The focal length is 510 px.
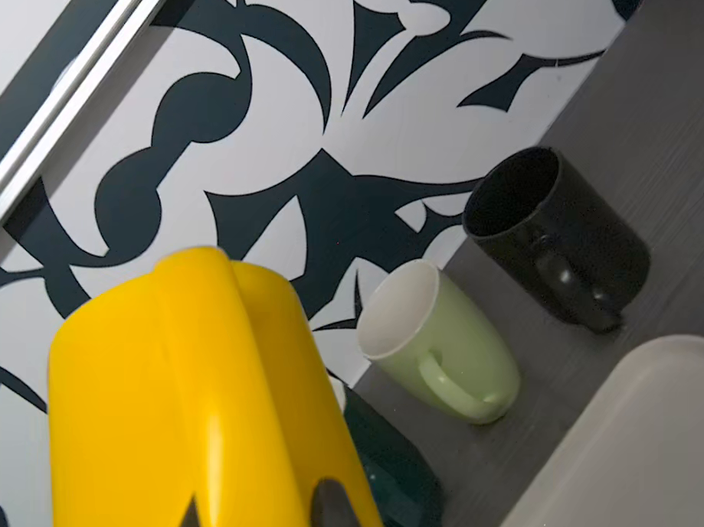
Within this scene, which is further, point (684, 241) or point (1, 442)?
point (1, 442)

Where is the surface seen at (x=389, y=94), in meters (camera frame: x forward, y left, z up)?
(0.575, -0.037, 0.178)

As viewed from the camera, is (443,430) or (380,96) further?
(380,96)

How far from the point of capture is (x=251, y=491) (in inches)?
3.03

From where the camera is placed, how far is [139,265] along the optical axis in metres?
0.525

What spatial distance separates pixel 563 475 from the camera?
345mm

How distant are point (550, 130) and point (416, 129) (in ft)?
0.457

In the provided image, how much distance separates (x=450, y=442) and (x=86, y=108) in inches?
17.43

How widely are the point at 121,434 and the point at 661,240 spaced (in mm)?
397

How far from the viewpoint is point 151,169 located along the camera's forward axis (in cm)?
51.0

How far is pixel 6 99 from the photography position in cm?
44.6

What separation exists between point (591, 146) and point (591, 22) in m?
0.197

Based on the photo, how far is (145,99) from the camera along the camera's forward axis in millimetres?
494

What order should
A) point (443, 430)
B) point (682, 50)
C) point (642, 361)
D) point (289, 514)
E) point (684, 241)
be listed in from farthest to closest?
1. point (682, 50)
2. point (443, 430)
3. point (684, 241)
4. point (642, 361)
5. point (289, 514)

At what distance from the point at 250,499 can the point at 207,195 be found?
490mm

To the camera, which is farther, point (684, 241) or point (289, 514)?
point (684, 241)

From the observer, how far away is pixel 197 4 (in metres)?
0.492

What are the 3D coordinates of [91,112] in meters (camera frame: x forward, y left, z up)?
(0.479, 0.267, 0.145)

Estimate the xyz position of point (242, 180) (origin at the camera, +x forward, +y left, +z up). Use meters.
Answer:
(0.543, 0.122, 0.086)

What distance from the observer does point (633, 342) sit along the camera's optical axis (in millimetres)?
372

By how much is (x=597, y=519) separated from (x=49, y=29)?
56.3 centimetres

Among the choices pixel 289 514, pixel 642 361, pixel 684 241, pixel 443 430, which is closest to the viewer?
pixel 289 514

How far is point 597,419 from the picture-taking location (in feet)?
1.137
